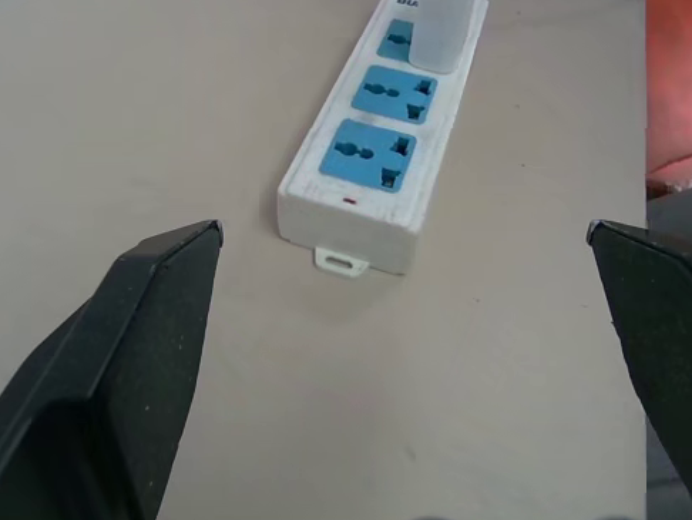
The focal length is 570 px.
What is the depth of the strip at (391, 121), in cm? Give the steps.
Physical size ~ 5.5 cm
Opposite edges: (325, 101), (448, 138)
Size in pixels = sqrt((448 - 325)**2 + (138 - 101)**2) = 128 px
Depth = focal length * physical size / size in pixels = 570 * 5.5 / 128 = 24.5 cm
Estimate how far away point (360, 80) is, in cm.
25.5
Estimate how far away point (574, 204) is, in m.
0.256
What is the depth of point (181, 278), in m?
0.083
